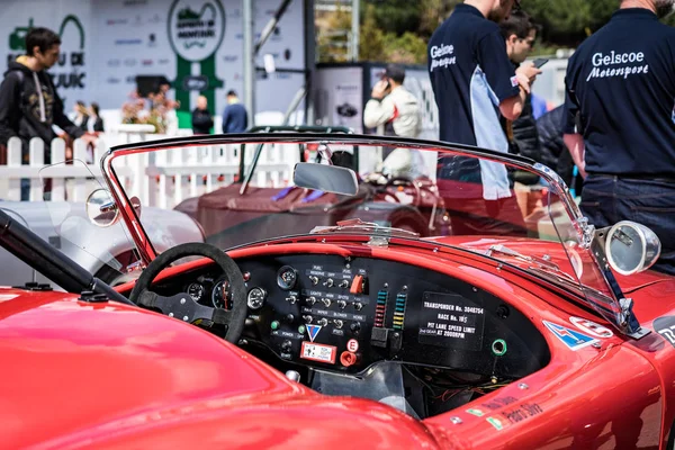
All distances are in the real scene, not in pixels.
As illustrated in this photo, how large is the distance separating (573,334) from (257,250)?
3.40 feet

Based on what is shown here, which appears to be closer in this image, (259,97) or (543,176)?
(543,176)

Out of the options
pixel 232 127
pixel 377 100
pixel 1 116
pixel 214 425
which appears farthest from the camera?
pixel 232 127

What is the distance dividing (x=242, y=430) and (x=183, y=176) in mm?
7041

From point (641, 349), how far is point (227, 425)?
139cm

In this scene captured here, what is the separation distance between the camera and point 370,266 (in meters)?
2.90

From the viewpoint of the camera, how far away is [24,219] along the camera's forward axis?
14.9 feet

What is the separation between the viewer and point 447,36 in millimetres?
4938

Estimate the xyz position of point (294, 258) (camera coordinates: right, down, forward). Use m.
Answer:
(-0.14, 0.11, 3.00)

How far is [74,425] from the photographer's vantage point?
1715 millimetres

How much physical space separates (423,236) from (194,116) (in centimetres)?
1476

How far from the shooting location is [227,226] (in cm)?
488

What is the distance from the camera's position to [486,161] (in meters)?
2.92

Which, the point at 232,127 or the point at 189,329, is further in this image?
the point at 232,127

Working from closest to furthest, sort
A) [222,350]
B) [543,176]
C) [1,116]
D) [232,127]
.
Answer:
[222,350] < [543,176] < [1,116] < [232,127]

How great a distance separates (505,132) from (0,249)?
2.64 meters

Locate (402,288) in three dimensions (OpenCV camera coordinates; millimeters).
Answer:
(194, 190, 2836)

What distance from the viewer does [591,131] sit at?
14.6ft

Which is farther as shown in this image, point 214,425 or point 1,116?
point 1,116

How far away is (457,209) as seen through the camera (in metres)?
4.09

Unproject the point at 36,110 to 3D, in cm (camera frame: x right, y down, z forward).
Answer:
(-251, -95, 790)

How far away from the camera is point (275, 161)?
13.8 feet

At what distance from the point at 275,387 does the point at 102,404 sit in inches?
13.9
